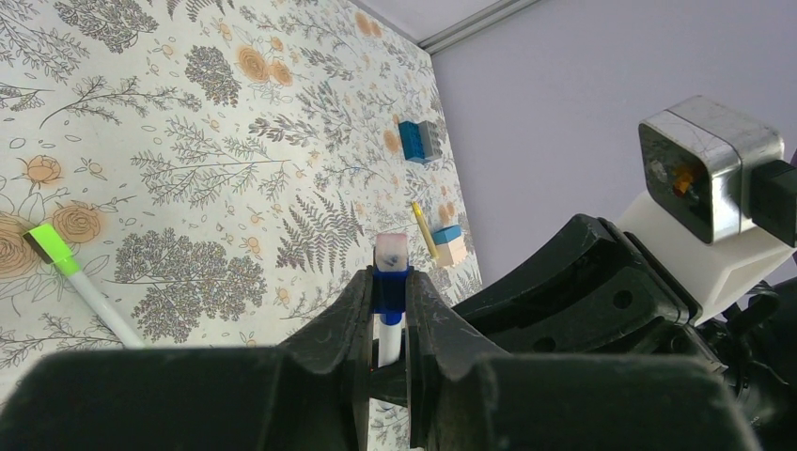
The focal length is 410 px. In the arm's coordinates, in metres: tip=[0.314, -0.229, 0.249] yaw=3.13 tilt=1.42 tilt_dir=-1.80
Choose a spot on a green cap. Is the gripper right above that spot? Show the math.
Green cap: pixel (48, 241)
Spot straight below the gripper: (106, 340)
Gap right in the image ≈ -0.052 m
Gap up in the image ≈ 0.051 m
Image right, in the arm's axes = (cos(yaw), sin(yaw)) = (cos(3.13), sin(3.13)) = (-1.000, 0.012)
Image up, in the arm's axes = (-sin(yaw), cos(yaw)) = (-0.012, -1.000)
Move = gap right · image right + gap up · image up = -0.052 · (-1.000, 0.012) + 0.051 · (-0.012, -1.000) = (0.051, -0.052) m
New position = tip + move = (0.314, -0.229) + (0.051, -0.052) = (0.365, -0.281) m
Distance to move = √(0.051² + (-0.052)²) = 0.073 m
Lined up (within 0.02 m)? 0.073 ≥ 0.02, so no
